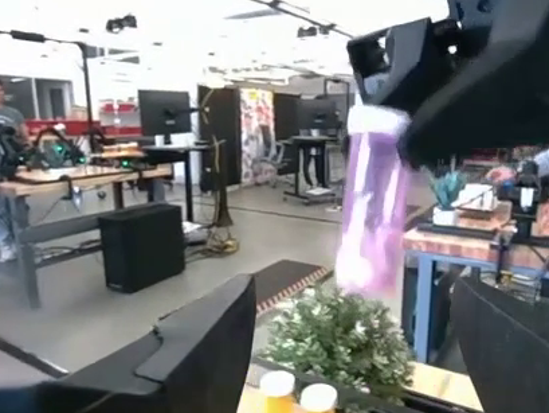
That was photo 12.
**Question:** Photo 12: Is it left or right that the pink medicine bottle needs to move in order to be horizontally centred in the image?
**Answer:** left

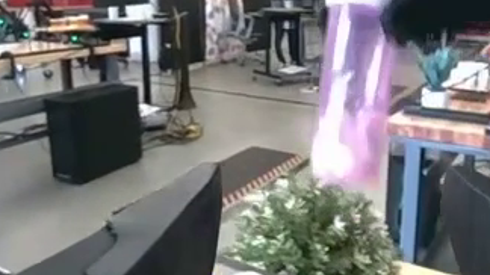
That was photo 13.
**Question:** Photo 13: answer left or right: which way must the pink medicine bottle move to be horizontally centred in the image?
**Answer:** left

